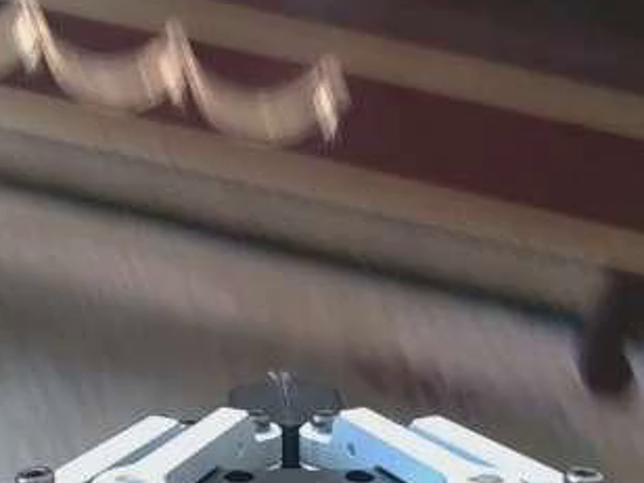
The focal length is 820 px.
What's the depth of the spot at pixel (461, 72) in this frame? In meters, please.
I'd estimate 0.566 meters.

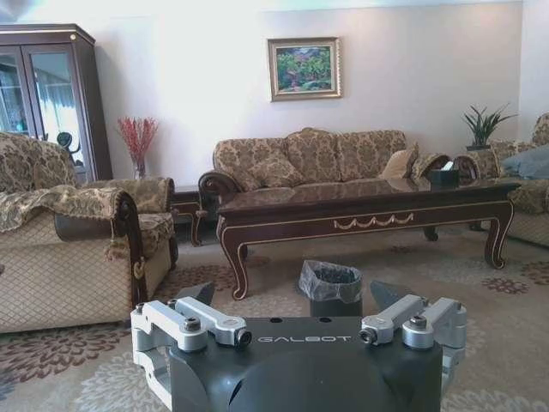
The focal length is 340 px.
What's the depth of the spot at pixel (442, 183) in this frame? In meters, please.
I'd estimate 2.070 meters.

